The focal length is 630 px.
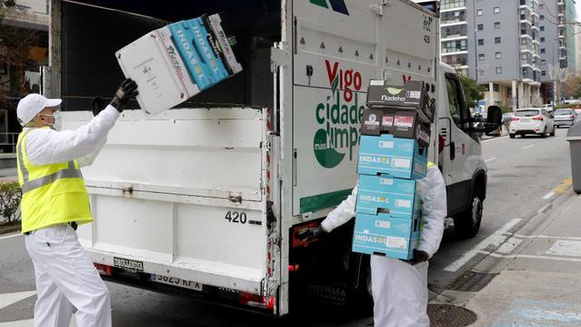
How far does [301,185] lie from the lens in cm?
445

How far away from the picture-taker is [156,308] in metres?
5.89

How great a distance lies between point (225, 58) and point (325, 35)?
827 millimetres

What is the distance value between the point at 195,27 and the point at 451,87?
4351 millimetres

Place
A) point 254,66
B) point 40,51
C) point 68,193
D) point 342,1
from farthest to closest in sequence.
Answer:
point 40,51 > point 254,66 > point 342,1 > point 68,193

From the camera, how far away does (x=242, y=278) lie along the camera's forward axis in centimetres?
421

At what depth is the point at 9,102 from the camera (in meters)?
22.1

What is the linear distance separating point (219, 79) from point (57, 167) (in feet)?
4.03

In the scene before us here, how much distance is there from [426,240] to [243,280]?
4.05 feet

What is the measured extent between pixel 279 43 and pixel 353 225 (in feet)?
5.80

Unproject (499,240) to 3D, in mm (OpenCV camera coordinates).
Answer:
(3021, 1120, 9186)

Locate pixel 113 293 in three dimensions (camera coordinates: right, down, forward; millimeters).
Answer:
(-1844, 1352, 6401)

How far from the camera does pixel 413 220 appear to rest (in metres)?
3.77

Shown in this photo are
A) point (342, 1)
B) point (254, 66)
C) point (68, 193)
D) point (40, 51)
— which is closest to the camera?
point (68, 193)

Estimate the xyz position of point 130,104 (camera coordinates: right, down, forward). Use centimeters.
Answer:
(-152, -56, 592)

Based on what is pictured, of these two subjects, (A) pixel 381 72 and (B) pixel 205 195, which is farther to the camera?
(A) pixel 381 72

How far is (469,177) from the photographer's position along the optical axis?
27.7 ft

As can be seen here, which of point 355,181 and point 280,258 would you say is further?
point 355,181

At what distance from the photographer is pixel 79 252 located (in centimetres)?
387

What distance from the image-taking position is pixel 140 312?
576cm

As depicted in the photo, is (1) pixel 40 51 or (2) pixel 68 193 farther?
(1) pixel 40 51

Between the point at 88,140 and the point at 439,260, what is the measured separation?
17.9ft

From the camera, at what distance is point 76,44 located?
5.91m
